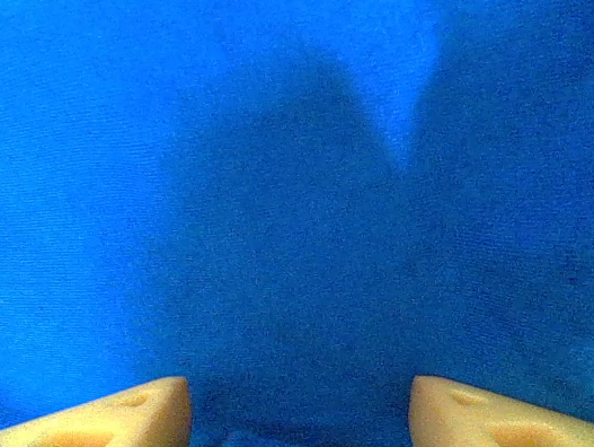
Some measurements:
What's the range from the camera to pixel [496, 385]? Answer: Depth: 3.6 inches.
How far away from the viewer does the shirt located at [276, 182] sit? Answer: It's roughly 3.8 inches from the lens.
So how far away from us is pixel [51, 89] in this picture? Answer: That's 4.0 inches.
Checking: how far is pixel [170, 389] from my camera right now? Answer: Looks like 3.2 inches.
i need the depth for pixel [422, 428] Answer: Pixel [422, 428] sits about 3.4 inches away.
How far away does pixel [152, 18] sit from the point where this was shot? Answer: Pixel [152, 18] sits about 3.7 inches away.
